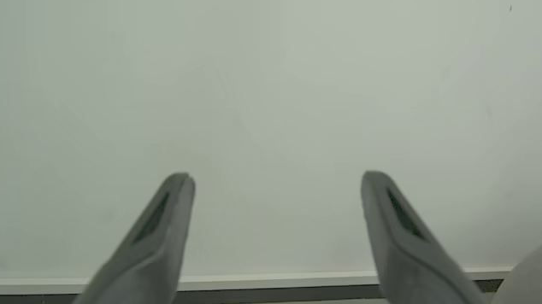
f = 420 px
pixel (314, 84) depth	638 millimeters
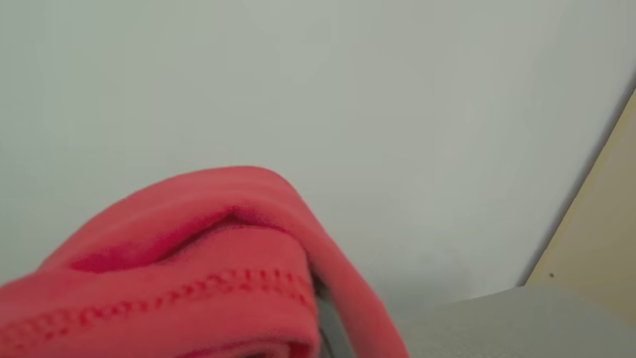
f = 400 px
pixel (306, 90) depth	539 millimeters
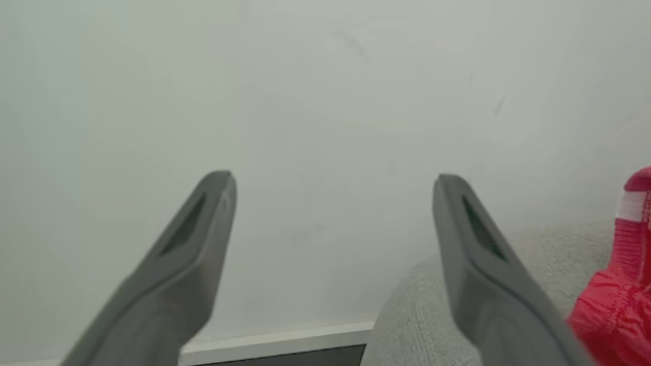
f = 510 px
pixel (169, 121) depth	524 millimeters
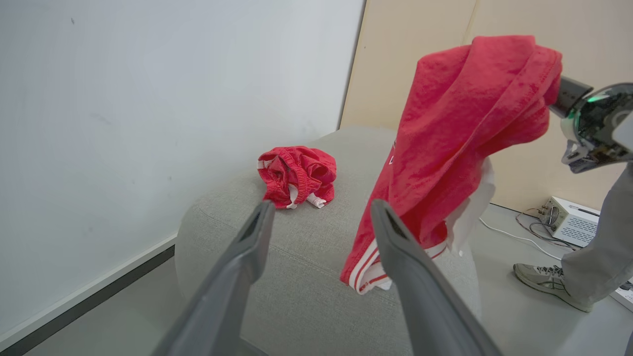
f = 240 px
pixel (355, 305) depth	342 millimeters
